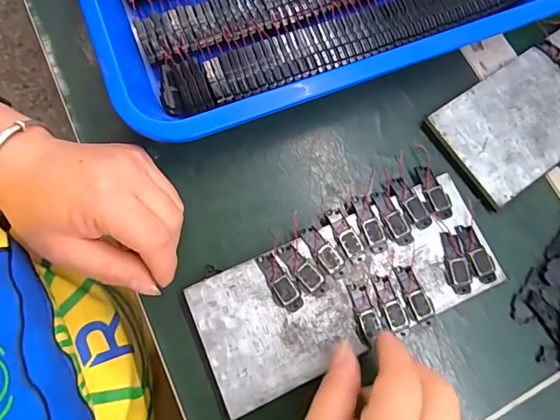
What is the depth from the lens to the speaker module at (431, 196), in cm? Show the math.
Edge pixels: (419, 166), (446, 218)
Real span parallel to the image plane ≈ 4.1 cm
Apparent span = √((446 − 419)² + (218 − 166)²) = 59 px
Focal length ≈ 430 px
Distance = focal length × real span ÷ apparent span = 430 × 4.1 ÷ 59 = 29.9 cm
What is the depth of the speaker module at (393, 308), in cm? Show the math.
Edge pixels: (376, 276), (403, 334)
Real span parallel to the image plane ≈ 4.0 cm
Apparent span = √((403 − 376)² + (334 − 276)²) = 64 px
Distance = focal length × real span ÷ apparent span = 430 × 4.0 ÷ 64 = 26.9 cm
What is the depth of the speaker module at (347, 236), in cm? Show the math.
Edge pixels: (330, 211), (361, 260)
Real span parallel to the image plane ≈ 3.8 cm
Apparent span = √((361 − 330)² + (260 − 211)²) = 58 px
Distance = focal length × real span ÷ apparent span = 430 × 3.8 ÷ 58 = 28.2 cm
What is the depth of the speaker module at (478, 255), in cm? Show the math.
Edge pixels: (462, 226), (490, 283)
Real span parallel to the image plane ≈ 4.3 cm
Apparent span = √((490 − 462)² + (283 − 226)²) = 64 px
Distance = focal length × real span ÷ apparent span = 430 × 4.3 ÷ 64 = 28.9 cm
